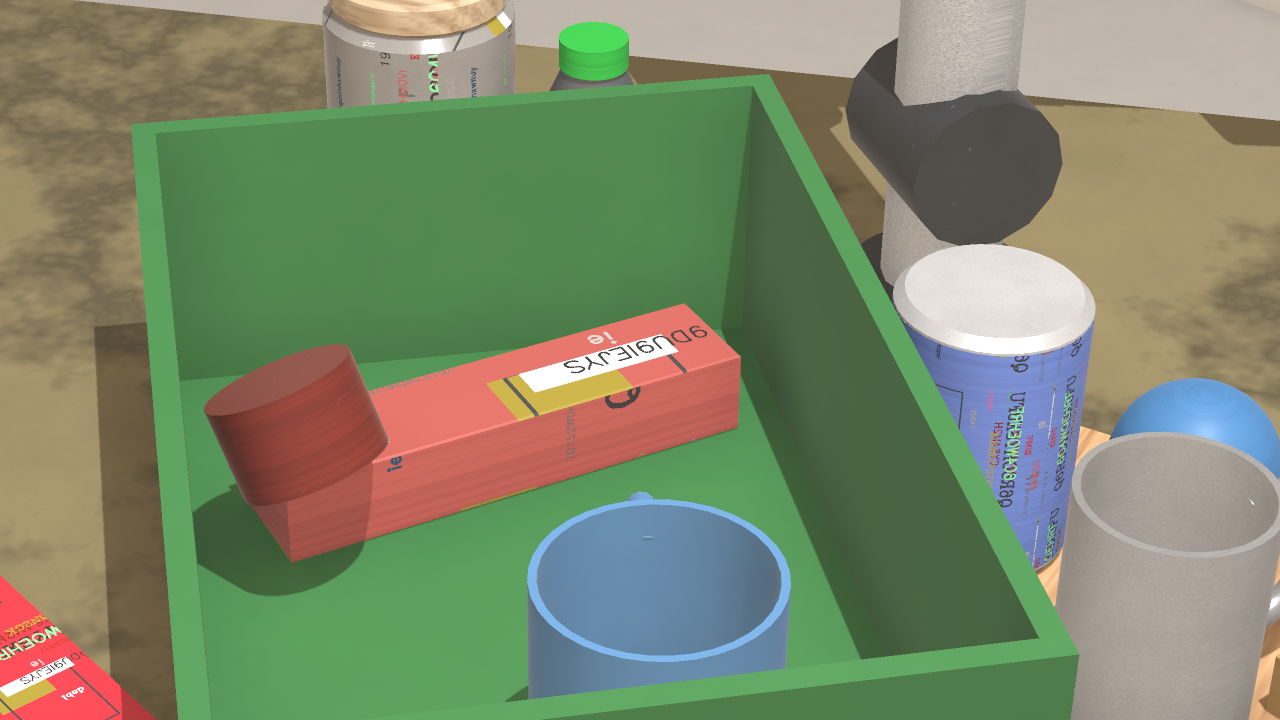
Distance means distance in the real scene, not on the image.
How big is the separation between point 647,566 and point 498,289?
9.53 inches

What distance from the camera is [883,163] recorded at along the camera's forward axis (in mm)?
1060

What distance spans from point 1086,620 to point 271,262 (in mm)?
376

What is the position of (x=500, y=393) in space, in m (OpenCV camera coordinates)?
(-0.055, 0.013, 1.013)

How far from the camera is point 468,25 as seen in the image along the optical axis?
1.097 m

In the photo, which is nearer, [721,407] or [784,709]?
[784,709]

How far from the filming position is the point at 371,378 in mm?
1085

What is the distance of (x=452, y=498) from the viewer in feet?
3.285

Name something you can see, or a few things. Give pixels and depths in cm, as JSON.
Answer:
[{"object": "cylinder", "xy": [296, 425], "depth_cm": 91.3}, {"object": "box", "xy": [523, 426], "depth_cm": 100.1}]

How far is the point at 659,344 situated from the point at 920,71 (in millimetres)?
151

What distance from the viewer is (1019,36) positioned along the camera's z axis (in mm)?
1030

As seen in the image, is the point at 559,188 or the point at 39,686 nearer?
the point at 39,686

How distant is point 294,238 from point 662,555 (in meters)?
0.261

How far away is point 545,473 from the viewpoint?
1018 millimetres

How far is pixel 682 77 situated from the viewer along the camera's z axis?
1332 millimetres

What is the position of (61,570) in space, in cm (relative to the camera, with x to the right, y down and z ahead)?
(-21.9, 8.0, 98.0)

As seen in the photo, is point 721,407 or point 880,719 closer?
point 880,719

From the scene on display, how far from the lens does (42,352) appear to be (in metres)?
1.106
